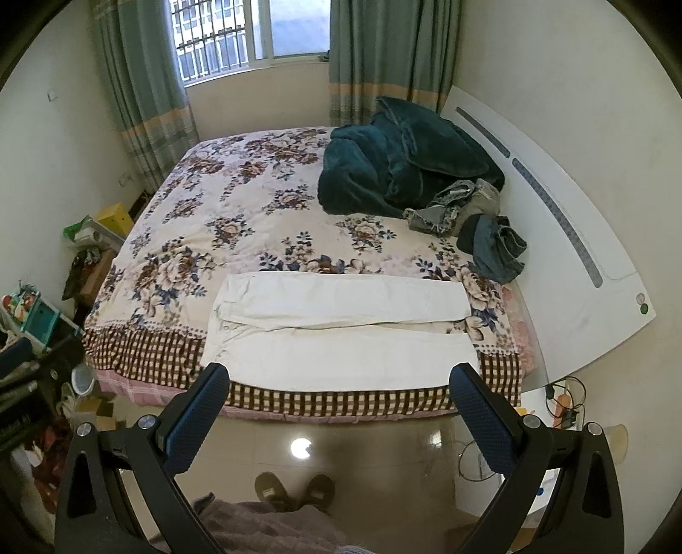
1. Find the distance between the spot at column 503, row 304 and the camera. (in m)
about 0.720 metres
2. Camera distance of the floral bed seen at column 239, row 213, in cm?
about 92.8 centimetres
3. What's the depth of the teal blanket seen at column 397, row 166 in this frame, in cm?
about 82.2 centimetres
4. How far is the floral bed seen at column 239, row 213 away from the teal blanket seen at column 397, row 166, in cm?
about 60.9 centimetres
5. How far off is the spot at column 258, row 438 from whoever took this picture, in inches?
about 32.0 inches
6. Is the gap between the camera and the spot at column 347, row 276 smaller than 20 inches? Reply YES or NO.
NO
